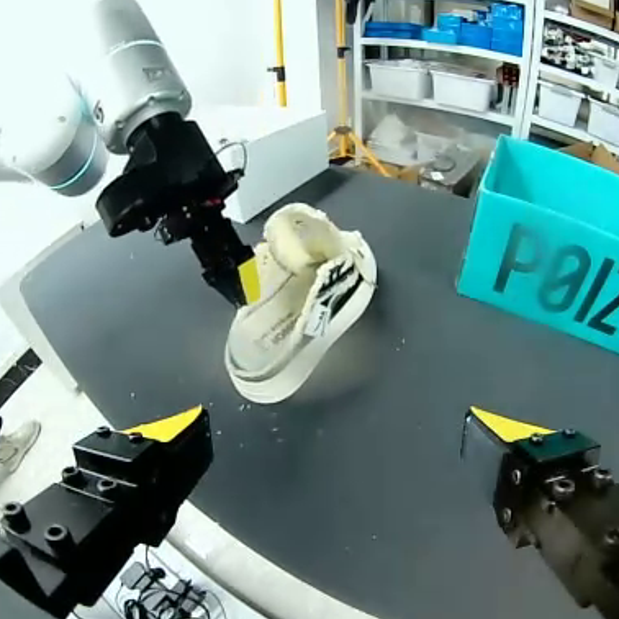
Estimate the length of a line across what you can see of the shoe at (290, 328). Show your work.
Real span ≈ 20.0 cm
Edge pixels: (258, 404), (334, 225)
Apparent span = √((334 - 258)² + (404 - 225)²) = 194 px
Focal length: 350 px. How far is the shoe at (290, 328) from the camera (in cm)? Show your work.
Depth = focal length × real span / apparent span = 350 × 20.0 / 194 = 36.1 cm
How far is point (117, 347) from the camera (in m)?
0.388
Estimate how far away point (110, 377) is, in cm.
35.3
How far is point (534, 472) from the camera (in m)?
0.065
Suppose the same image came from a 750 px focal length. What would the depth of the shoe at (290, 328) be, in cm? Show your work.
Depth = focal length × real span / apparent span = 750 × 20.0 / 194 = 77.3 cm
